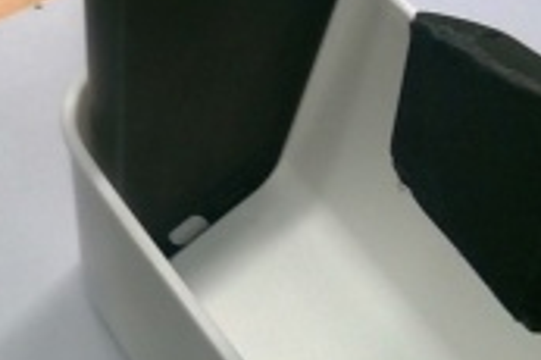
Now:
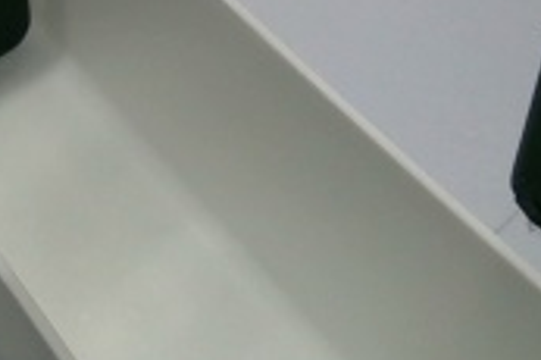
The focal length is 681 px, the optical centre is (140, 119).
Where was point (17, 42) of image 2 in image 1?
[257, 186]
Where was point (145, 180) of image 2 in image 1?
out of view
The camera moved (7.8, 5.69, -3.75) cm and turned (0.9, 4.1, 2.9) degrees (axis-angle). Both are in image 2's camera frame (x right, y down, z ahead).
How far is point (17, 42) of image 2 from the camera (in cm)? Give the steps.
Match in image 1: (257, 186)
Lens distortion: small
With the camera's turn undone = (257, 186) rotated by (-0.9, -4.1, -2.9) degrees = (211, 191)
Parallax in x = 211 - 17 = 194 px
Pixels from centre = 211 - 140 = 71 px
Depth = (focal length · move right - pixels from centre · move ahead) / parallax = (681 · 7.8 - 71 · (-3.75)) / 194 = (5311.8 - (-266.25)) / 194 = 5578.05 / 194 = 28.8 cm
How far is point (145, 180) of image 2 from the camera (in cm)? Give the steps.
Match in image 1: out of view, so can't triangulate
Depth ≈ 25.5 cm
